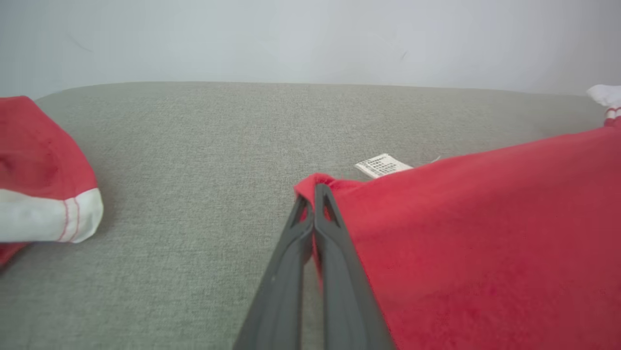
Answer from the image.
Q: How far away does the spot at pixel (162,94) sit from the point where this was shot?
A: 28.4 cm
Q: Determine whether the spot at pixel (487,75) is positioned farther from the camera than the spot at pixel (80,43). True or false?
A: true
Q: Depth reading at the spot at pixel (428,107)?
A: 29.1 cm
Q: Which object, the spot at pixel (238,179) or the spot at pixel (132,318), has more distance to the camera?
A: the spot at pixel (238,179)
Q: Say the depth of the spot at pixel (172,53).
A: 41.4 cm
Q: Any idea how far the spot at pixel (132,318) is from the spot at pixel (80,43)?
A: 51.3 cm
